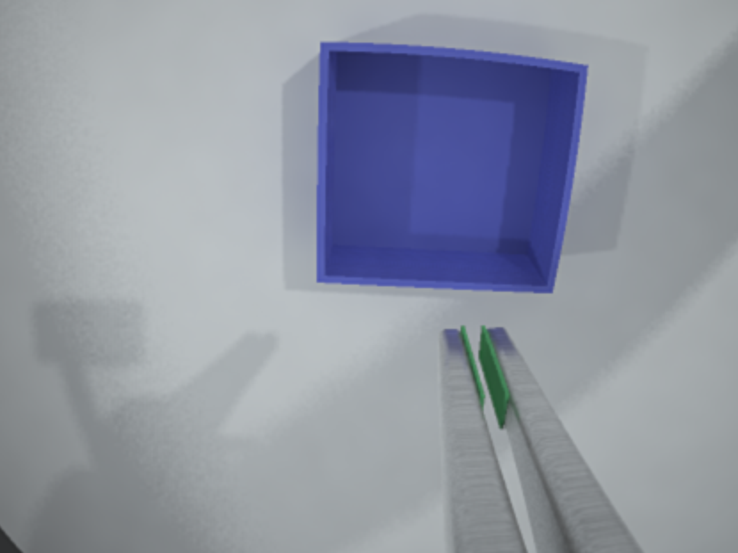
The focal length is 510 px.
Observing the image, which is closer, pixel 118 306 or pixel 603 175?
pixel 603 175

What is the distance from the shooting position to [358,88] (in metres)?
0.251

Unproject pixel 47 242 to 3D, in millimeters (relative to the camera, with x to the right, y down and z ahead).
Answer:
(-217, -22, 296)

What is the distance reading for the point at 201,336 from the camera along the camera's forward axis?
1.056ft

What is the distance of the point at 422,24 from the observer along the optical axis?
23.9 centimetres

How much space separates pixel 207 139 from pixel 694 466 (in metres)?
0.465

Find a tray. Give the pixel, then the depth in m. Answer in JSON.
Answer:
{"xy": [443, 166], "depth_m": 0.268}

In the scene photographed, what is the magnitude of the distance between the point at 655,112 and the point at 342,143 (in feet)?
0.593

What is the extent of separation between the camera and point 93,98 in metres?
0.257

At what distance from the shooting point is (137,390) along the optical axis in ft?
1.130

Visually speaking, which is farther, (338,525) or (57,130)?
(338,525)

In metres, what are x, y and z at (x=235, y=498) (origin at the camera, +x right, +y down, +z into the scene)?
(-0.112, 0.186, 0.390)

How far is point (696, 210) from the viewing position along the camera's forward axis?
27.4 centimetres

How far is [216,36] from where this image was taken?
243 millimetres

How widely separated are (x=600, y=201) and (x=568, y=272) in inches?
1.89

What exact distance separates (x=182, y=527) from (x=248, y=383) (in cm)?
20.0

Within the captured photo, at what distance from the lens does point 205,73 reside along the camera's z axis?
25.2 cm

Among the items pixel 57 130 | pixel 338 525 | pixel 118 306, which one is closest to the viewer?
pixel 57 130
